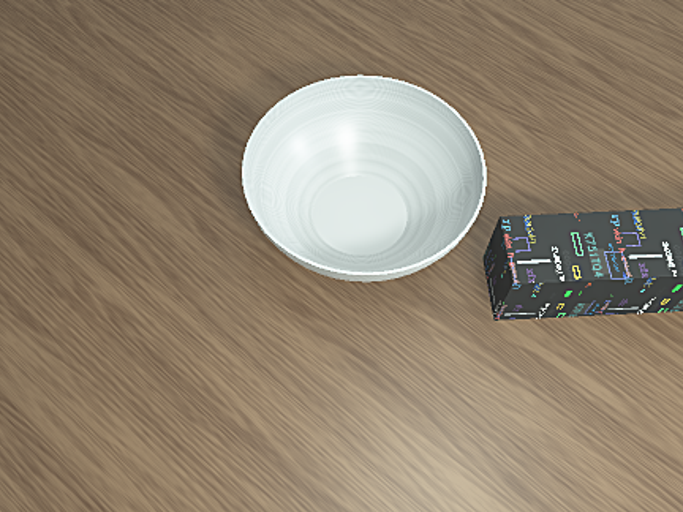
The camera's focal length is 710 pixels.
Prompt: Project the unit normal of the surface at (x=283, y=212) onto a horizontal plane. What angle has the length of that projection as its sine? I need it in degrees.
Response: Approx. 43 deg

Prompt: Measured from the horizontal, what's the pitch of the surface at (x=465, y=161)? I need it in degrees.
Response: Approx. 65 deg

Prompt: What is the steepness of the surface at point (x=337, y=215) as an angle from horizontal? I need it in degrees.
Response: Approx. 0 deg

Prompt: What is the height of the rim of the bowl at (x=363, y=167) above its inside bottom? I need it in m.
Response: Approx. 0.061m

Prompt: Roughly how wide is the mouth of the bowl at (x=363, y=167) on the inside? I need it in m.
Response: Approx. 0.167m

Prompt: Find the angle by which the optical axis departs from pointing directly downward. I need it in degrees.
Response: Approx. 29 deg

